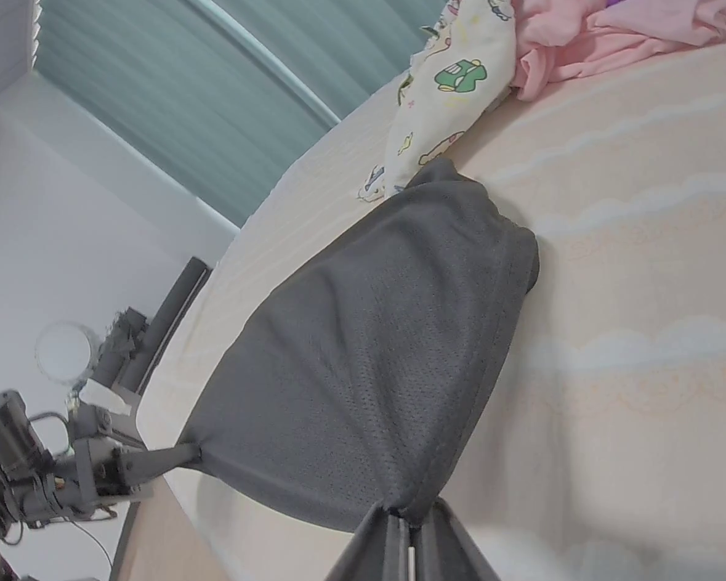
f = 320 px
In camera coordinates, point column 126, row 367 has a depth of 2.1m.
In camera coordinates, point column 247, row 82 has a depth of 1.7m.
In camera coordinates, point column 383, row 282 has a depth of 0.2m.
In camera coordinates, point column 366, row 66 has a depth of 1.5m.
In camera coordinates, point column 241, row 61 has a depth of 1.6m.
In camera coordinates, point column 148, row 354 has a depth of 2.2m.
